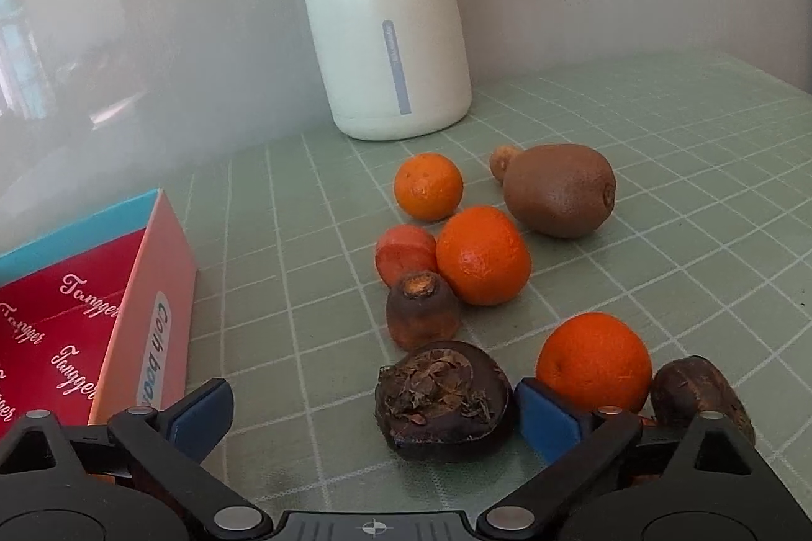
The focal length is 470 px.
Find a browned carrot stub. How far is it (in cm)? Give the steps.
Position in the image: (423, 307)
Opposite edges: (386, 320), (455, 297)
Apparent span = √((455 - 386)² + (320 - 297)²) = 73 px
Physical span ≈ 2.8 cm
Depth = focal length · physical span / apparent span = 470 · 2.8 / 73 = 18.0 cm
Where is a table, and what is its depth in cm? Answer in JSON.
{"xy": [685, 230], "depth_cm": 20.5}
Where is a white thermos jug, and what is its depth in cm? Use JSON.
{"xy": [382, 12], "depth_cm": 30.4}
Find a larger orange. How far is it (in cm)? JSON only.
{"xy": [483, 255], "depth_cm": 17.6}
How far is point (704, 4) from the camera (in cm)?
45.6
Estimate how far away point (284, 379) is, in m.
0.188
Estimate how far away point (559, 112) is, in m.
0.355
